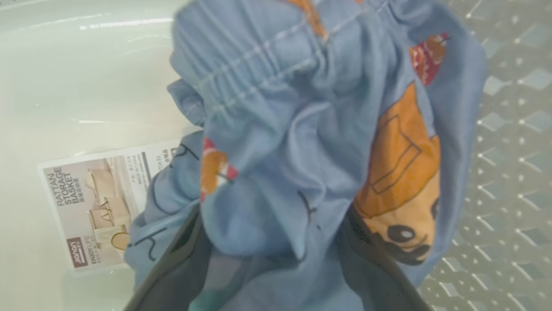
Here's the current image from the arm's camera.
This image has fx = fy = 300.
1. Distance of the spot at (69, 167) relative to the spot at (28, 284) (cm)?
Roughly 5.6 cm in a straight line.
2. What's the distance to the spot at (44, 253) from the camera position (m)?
0.118 m from the camera.
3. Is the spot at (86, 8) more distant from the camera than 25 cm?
Nope
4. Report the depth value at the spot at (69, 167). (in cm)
I'd estimate 11.6 cm.
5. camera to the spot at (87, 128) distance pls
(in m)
Close to 0.116 m.
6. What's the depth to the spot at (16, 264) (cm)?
It's roughly 11.5 cm from the lens.
